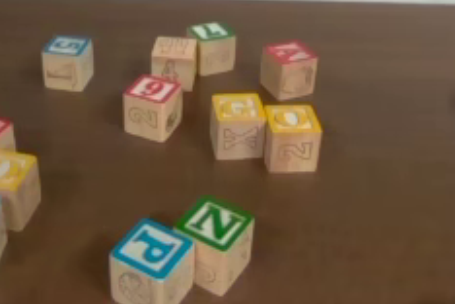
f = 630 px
In a mirror-image copy of the picture, is the yellow-faced cube at pixel 292,137 farther left than the N-and-P block at pixel 214,223?
yes
If the image were spun a whole turn in its own plane, would the blue-faced cube at pixel 154,254 lie to the left or right of the yellow-faced cube at pixel 292,137?
left
After spinning the image a half circle, would the blue-faced cube at pixel 154,254 lie left or right of centre?
right
